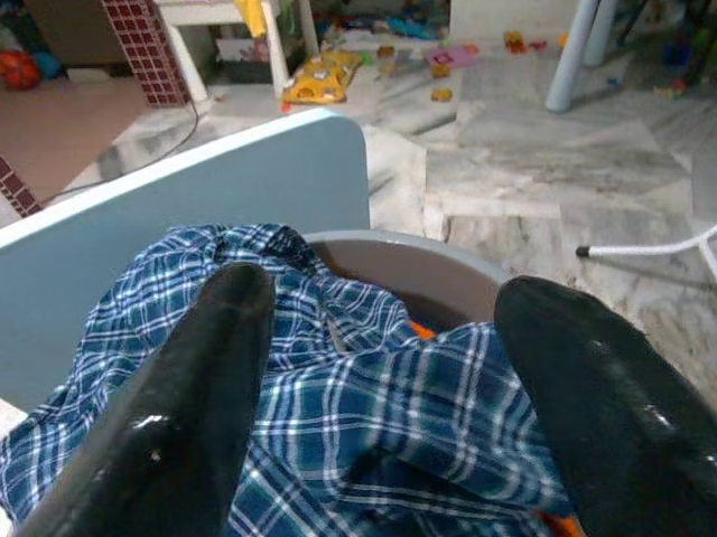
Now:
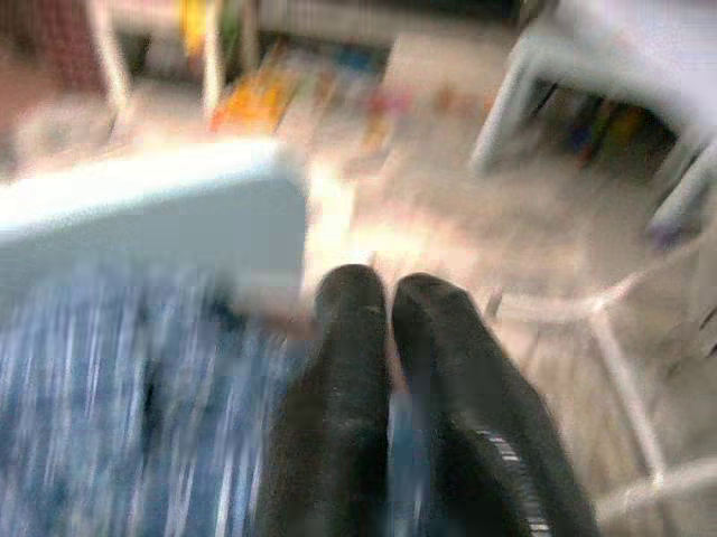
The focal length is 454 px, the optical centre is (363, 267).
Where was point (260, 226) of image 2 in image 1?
[320, 174]
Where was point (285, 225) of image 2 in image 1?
[343, 171]
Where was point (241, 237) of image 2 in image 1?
[303, 187]
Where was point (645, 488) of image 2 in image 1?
out of view
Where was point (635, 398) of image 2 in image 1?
out of view
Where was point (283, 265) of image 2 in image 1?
[348, 212]
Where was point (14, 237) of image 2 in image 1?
[112, 200]
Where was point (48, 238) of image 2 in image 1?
[138, 199]
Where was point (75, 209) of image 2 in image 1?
[156, 171]
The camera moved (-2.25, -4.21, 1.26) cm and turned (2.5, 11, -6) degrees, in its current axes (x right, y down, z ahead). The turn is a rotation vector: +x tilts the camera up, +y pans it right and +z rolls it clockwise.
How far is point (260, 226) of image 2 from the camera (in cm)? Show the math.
Match in image 1: (320, 174)
Lens distortion: small
Without the rotation = (320, 174) rotated by (-2.5, -11, 6) degrees = (240, 183)
Disparity in y = 183 - 226 = -43 px
Pixels from centre = 183 - 267 = -84 px
Depth = (focal length * move down - pixels from centre * move ahead) / disparity = (454 * (-4.21) - (-84) * 1.26) / (-43) = (-1911.34 - (-105.84)) / (-43) = -1805.5 / (-43) = 42.0 cm
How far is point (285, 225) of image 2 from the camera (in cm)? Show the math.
Match in image 1: (343, 171)
Lens distortion: small
Without the rotation = (343, 171) rotated by (-2.5, -11, 6) degrees = (264, 183)
Disparity in y = 183 - 225 = -42 px
Pixels from centre = 183 - 267 = -84 px
Depth = (focal length * move down - pixels from centre * move ahead) / disparity = (454 * (-4.21) - (-84) * 1.26) / (-42) = (-1911.34 - (-105.84)) / (-42) = -1805.5 / (-42) = 43.0 cm
